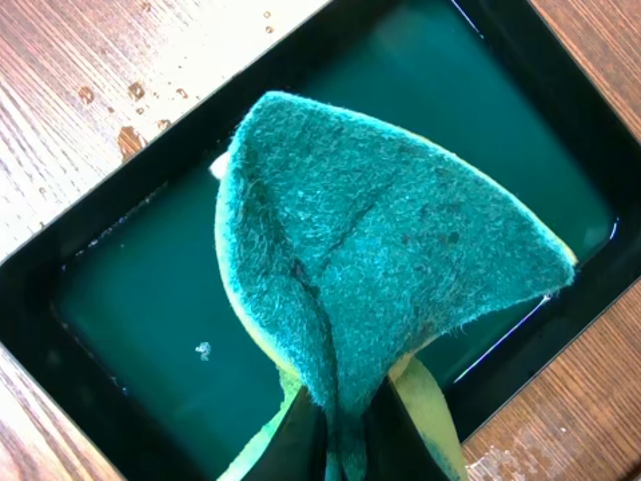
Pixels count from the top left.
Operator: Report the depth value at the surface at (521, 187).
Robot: Around 22.6 cm
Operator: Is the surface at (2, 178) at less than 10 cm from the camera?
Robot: Nope
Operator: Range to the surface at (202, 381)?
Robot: Around 21.9 cm
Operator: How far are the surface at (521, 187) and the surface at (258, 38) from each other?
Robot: Around 16.0 cm
